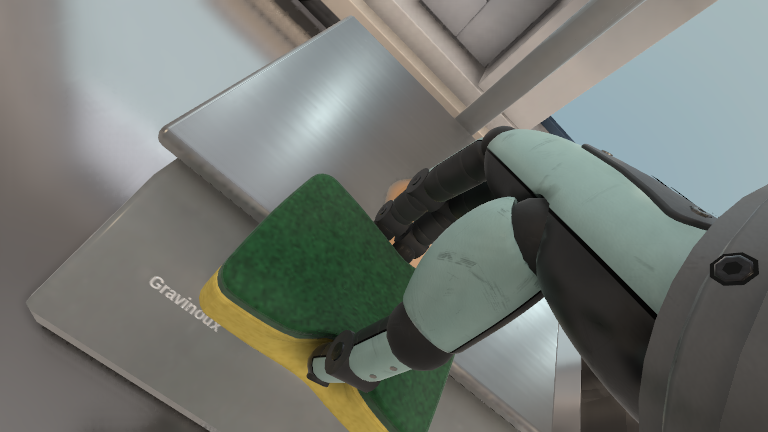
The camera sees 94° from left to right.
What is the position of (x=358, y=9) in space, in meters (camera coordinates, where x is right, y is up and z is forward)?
(-0.030, 0.243, 0.425)

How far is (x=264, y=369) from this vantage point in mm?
207

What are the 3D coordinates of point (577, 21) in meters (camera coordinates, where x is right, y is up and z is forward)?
(0.157, 0.158, 0.292)

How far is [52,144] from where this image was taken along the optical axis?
0.247 meters

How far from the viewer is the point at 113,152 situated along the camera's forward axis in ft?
0.875

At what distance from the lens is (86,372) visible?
0.684ft

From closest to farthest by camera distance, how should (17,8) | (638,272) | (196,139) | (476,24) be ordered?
(638,272) < (196,139) < (17,8) < (476,24)

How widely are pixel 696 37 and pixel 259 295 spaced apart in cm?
54.3

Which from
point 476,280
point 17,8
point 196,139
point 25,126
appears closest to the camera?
point 476,280

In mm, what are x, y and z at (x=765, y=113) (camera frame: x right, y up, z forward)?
(455, 122, 429)

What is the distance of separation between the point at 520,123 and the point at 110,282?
0.451m

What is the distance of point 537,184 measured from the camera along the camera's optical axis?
79 mm

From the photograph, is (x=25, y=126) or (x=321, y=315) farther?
(x=25, y=126)

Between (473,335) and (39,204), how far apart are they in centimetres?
28.3

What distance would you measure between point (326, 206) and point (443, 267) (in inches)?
2.90

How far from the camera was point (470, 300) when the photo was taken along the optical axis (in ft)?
0.254

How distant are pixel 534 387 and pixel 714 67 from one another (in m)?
0.435

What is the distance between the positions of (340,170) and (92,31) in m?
0.248

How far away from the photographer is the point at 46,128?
24.9cm

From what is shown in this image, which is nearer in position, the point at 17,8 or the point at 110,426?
the point at 110,426

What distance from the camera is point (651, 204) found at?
0.200 feet

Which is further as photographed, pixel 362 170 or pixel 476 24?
pixel 476 24

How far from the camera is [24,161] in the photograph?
0.234 m
